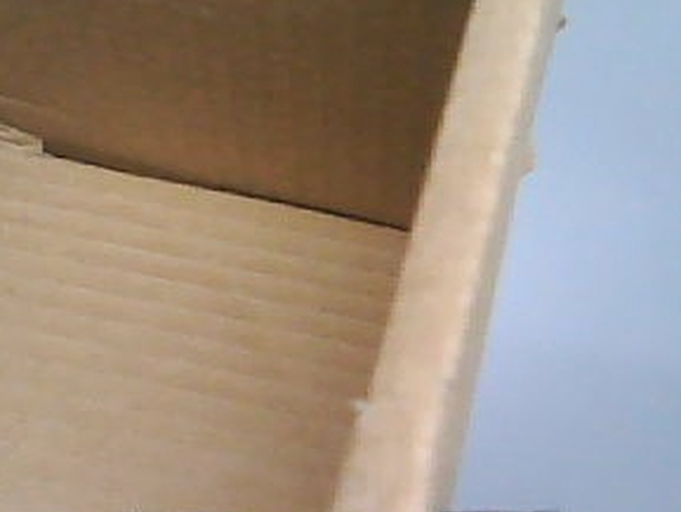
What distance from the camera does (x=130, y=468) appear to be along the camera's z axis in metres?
0.294

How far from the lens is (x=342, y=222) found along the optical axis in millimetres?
329

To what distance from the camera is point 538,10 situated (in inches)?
4.56

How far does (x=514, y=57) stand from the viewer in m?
0.113

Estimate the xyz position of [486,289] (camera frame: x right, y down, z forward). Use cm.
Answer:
(1.4, 0.3, 11.2)

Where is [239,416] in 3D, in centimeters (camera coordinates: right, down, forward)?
(-2.7, 4.3, 30.7)

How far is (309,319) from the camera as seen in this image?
32.1 cm

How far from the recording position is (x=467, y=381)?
11.2cm

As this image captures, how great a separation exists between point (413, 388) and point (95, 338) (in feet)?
0.750

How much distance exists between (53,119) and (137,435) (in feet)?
0.306

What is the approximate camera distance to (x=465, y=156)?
0.108 metres

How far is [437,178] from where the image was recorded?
108 mm

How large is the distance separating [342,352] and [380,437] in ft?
0.760

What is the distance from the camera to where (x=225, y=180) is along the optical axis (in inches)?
12.97

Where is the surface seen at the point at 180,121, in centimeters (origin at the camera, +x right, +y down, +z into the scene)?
(-4.3, -3.6, 31.1)
